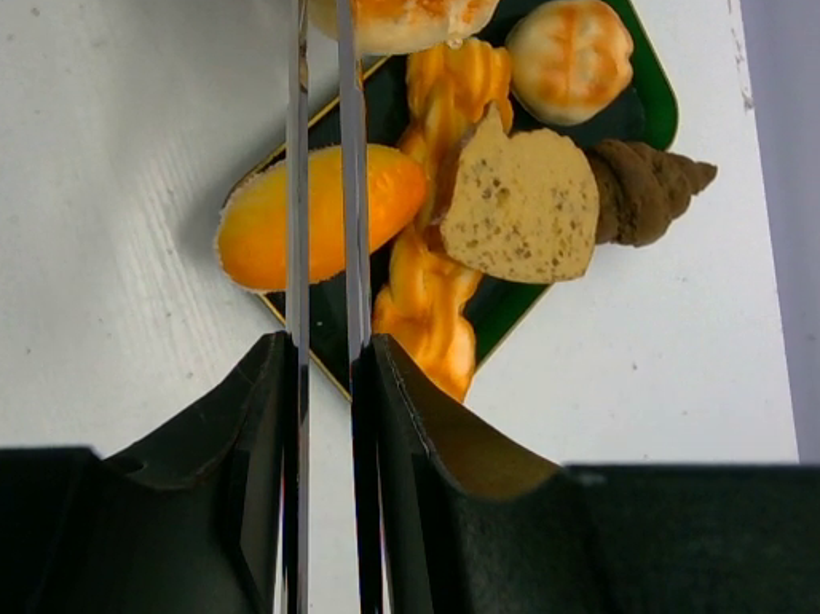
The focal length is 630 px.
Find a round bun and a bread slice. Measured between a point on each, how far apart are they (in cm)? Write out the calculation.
Round bun: at (570, 48), depth ≈ 36.3 cm
Bread slice: at (517, 222), depth ≈ 33.7 cm
Offset across the image ≈ 10.9 cm
Depth offset = 36.3 - 33.7 = 2.6 cm
Total distance = sqrt(offset across the image^2 + depth offset^2) = sqrt(10.9^2 + 2.6^2) = 11.2 cm
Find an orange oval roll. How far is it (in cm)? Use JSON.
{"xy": [251, 232], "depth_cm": 27.8}
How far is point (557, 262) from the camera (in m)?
0.353
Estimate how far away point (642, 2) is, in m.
0.448
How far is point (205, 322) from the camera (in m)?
0.328
